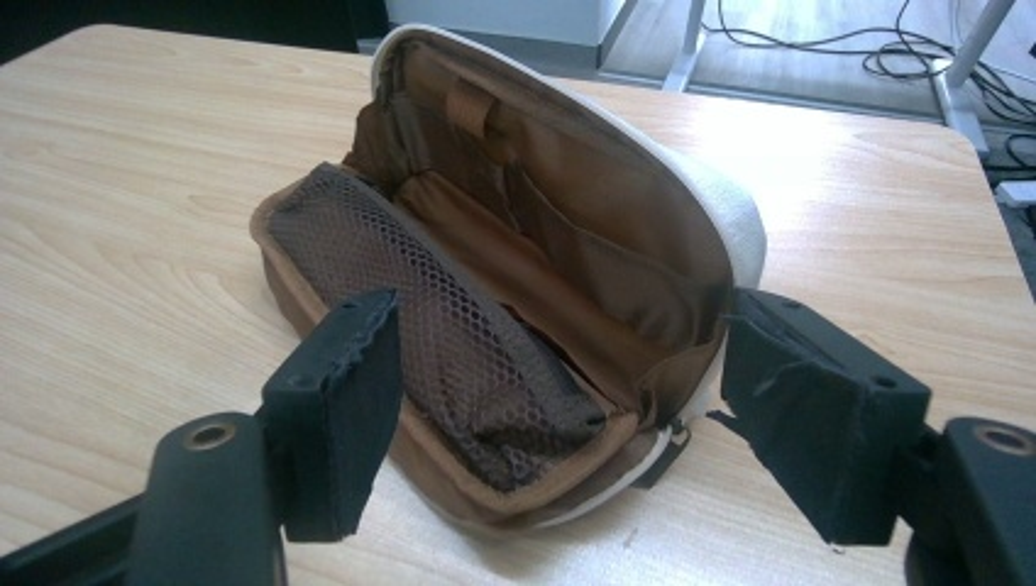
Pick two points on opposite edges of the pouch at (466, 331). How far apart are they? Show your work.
True span ≈ 14.8 cm
Edges: (395, 459), (594, 106)
Apparent span = √((594 − 395)² + (459 − 106)²) = 405 px
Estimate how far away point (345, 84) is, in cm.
44.1
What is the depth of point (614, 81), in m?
1.669
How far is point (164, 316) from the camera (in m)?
0.279
